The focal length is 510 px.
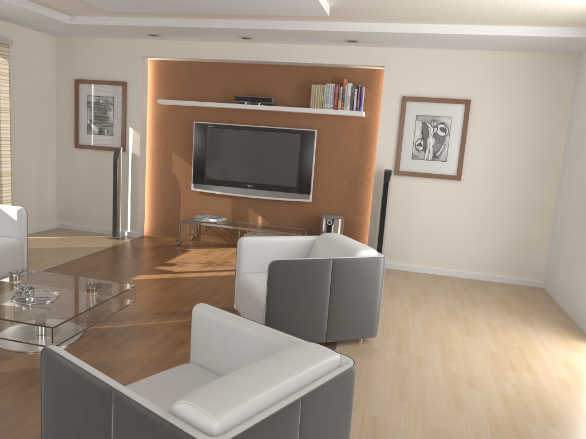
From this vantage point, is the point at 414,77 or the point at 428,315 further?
the point at 414,77

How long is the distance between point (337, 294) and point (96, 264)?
293 centimetres

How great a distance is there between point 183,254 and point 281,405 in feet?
15.1

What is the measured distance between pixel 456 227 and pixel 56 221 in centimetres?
522

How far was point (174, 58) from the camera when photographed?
632cm

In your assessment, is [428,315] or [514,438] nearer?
[514,438]

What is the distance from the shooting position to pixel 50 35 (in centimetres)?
646

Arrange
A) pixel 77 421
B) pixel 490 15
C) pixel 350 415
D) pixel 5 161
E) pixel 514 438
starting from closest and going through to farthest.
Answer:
pixel 77 421 → pixel 350 415 → pixel 514 438 → pixel 490 15 → pixel 5 161

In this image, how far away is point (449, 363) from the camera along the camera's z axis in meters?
3.49

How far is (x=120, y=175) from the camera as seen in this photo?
21.1ft

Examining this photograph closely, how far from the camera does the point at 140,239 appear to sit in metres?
6.57

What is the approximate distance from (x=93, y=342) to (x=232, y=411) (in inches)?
91.6

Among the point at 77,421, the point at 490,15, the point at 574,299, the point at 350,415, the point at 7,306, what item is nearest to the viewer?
the point at 77,421

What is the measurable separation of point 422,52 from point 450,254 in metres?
2.28

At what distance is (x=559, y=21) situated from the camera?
4.34 metres

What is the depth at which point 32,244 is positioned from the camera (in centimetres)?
594

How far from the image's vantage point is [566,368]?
11.6ft

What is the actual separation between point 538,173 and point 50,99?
5.99 metres

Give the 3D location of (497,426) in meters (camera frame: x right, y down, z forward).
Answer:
(1.10, 1.12, 2.74)

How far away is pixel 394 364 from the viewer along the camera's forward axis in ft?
11.2

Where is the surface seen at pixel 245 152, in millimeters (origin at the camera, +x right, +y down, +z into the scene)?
(-592, -843, 6362)

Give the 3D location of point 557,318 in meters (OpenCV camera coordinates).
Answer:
(2.40, 0.90, 4.61)

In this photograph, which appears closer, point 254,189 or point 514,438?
point 514,438
